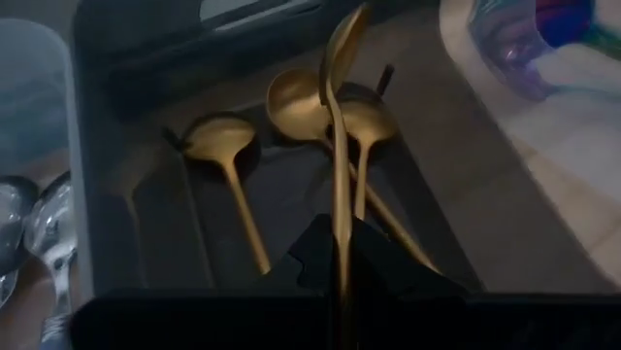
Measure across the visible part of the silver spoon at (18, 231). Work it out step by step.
Physical span ≈ 4.4 cm
Endpoints: (18, 177), (18, 266)
Apparent span = 266 − 177 = 89 px
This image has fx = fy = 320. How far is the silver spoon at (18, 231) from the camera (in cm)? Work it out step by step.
Distance from the camera = focal length × physical span / apparent span = 320 × 4.4 / 89 = 15.8 cm
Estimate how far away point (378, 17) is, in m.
0.22
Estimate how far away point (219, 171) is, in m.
0.17
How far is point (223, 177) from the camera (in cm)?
16.4
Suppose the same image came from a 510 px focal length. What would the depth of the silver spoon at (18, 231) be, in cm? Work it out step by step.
Distance from the camera = focal length × physical span / apparent span = 510 × 4.4 / 89 = 25.2 cm
